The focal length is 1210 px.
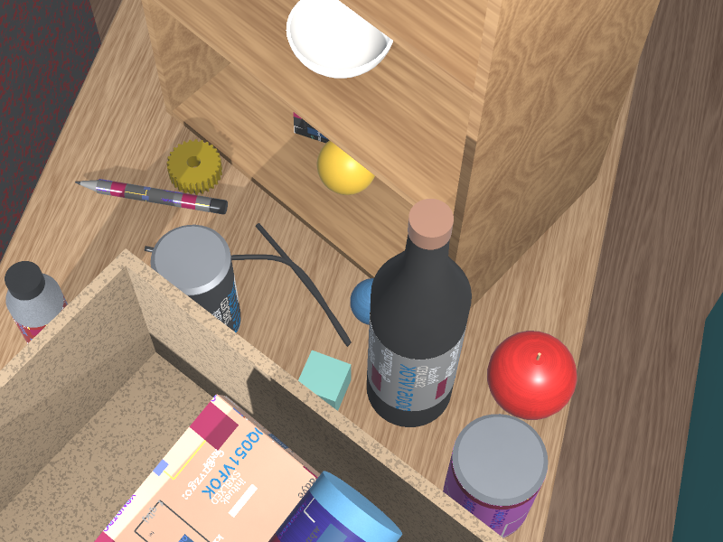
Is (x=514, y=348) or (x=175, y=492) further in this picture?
(x=514, y=348)

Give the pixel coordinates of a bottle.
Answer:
(417, 322)

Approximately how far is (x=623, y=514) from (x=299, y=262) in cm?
98.8

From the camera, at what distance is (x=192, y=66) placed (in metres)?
1.169

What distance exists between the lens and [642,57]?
91.24 inches

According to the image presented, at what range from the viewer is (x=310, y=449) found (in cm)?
96.8

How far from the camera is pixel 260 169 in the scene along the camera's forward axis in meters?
1.164

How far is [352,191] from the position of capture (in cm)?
112.4

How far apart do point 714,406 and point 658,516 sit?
21.3 centimetres

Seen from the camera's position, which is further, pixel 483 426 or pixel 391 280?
pixel 483 426

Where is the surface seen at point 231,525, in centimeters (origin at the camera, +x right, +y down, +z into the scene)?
(-9.3, 18.2, 86.3)

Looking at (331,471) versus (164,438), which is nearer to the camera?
(331,471)

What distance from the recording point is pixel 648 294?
6.832 feet

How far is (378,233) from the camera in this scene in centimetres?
113.3

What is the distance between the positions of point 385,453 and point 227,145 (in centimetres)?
42.7

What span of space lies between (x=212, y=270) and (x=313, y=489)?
0.801 feet

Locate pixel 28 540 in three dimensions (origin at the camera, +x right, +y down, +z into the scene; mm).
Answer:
(-276, 224, 1001)

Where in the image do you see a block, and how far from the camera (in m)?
(326,378), 1.035 m

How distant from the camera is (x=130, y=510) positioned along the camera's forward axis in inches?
34.05
